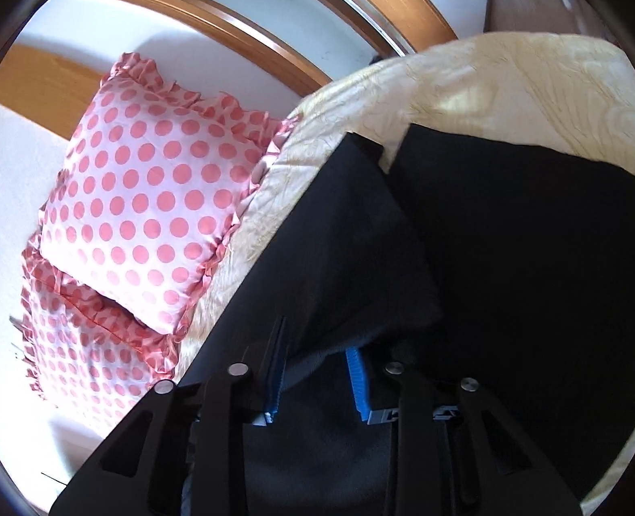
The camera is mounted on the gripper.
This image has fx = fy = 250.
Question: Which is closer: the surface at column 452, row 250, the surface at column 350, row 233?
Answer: the surface at column 452, row 250

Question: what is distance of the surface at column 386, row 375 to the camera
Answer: It's 74 millimeters away.

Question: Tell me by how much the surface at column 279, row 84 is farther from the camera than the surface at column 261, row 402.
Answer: 419 millimeters.

